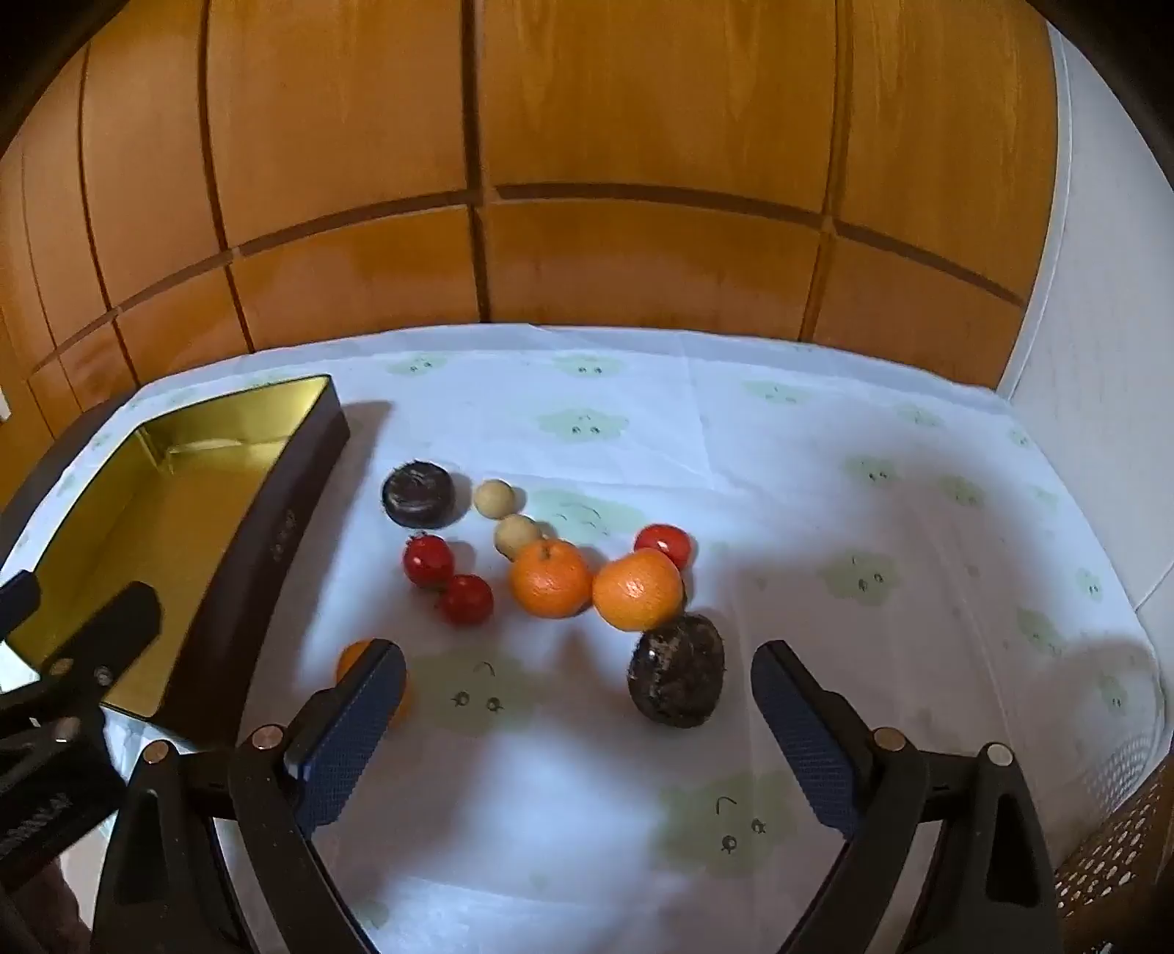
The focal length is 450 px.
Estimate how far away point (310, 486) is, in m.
0.262
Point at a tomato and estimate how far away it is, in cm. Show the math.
Pixel: (662, 538)
Edge pixels: (640, 531), (691, 554)
Size in pixels = √((691 − 640)² + (554 − 531)²) = 56 px
Physical size ≈ 3.0 cm
Distance from the camera = focal length × physical size ÷ size in pixels = 450 × 3.0 ÷ 56 = 24.1 cm
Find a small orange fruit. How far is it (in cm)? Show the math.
Pixel: (637, 591)
Edge pixels: (598, 610), (679, 574)
Size in pixels = √((679 − 598)² + (610 − 574)²) = 89 px
Physical size ≈ 4.1 cm
Distance from the camera = focal length × physical size ÷ size in pixels = 450 × 4.1 ÷ 89 = 20.7 cm
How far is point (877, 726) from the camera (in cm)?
17.1
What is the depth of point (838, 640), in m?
0.210
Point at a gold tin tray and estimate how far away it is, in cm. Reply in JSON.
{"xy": [202, 505], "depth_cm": 27.4}
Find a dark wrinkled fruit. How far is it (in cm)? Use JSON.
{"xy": [679, 660], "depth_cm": 16.9}
